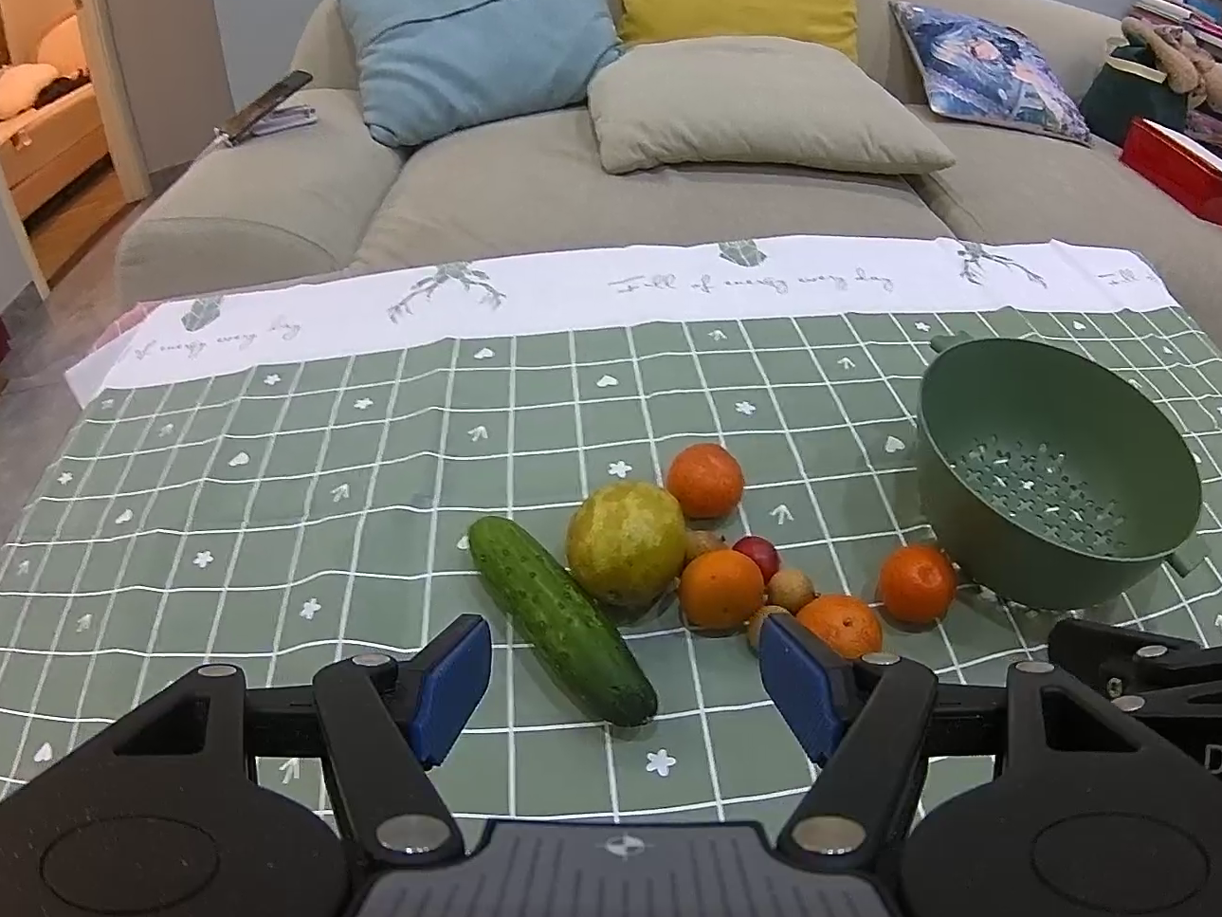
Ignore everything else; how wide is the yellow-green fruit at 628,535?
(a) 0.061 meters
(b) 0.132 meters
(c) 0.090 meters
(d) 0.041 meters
a
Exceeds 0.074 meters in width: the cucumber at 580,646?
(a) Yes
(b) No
b
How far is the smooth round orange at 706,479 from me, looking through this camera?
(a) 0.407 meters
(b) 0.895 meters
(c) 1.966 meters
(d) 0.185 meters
a
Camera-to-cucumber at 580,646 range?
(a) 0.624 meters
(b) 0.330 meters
b
